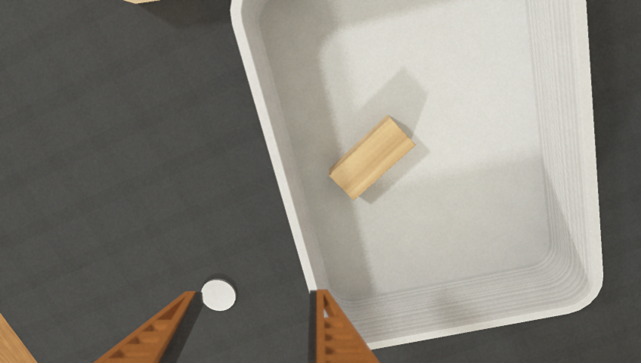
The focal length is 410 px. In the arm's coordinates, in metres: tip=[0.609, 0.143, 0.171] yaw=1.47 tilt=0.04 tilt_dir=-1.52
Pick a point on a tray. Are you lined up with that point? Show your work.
Tray: at (469, 171)
Spot straight below the gripper: (287, 205)
Gap right in the image: about 0.093 m
Gap up in the image: about 0.019 m
Image right, in the arm's axes = (cos(yaw), sin(yaw)) = (cos(1.47), sin(1.47)) = (0.101, 0.995)
Image up, in the arm's axes = (-sin(yaw), cos(yaw)) = (-0.995, 0.101)
Move = gap right * image right + gap up * image up = 0.093 * (0.101, 0.995) + 0.019 * (-0.995, 0.101) = (-0.010, 0.094) m
New position = tip + move = (0.609, 0.143) + (-0.010, 0.094) = (0.599, 0.237) m
Length of the move = sqrt((-0.010)^2 + 0.094^2) = 0.095 m
Lined up (within 0.02 m)? 0.095 >= 0.02, so no
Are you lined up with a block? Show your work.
Block: at (370, 157)
Spot straight below the gripper: (287, 205)
Gap right in the image: about 0.042 m
Gap up in the image: about 0.029 m
Image right, in the arm's axes = (cos(yaw), sin(yaw)) = (cos(1.47), sin(1.47)) = (0.101, 0.995)
Image up, in the arm's axes = (-sin(yaw), cos(yaw)) = (-0.995, 0.101)
Move = gap right * image right + gap up * image up = 0.042 * (0.101, 0.995) + 0.029 * (-0.995, 0.101) = (-0.025, 0.045) m
New position = tip + move = (0.609, 0.143) + (-0.025, 0.045) = (0.584, 0.188) m
Length of the move = sqrt((-0.025)^2 + 0.045^2) = 0.051 m
Lined up (within 0.02 m)? 0.051 >= 0.02, so no
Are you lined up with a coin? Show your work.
Coin: at (218, 294)
Spot straight below the gripper: (287, 205)
Gap right in the image: about -0.040 m
Gap up in the image: about -0.052 m
Image right, in the arm's axes = (cos(yaw), sin(yaw)) = (cos(1.47), sin(1.47)) = (0.101, 0.995)
Image up, in the arm's axes = (-sin(yaw), cos(yaw)) = (-0.995, 0.101)
Move = gap right * image right + gap up * image up = -0.040 * (0.101, 0.995) + (-0.052) * (-0.995, 0.101) = (0.048, -0.045) m
New position = tip + move = (0.609, 0.143) + (0.048, -0.045) = (0.657, 0.098) m
Length of the move = sqrt(0.048^2 + (-0.045)^2) = 0.066 m
Lined up (within 0.02 m)? 0.066 >= 0.02, so no
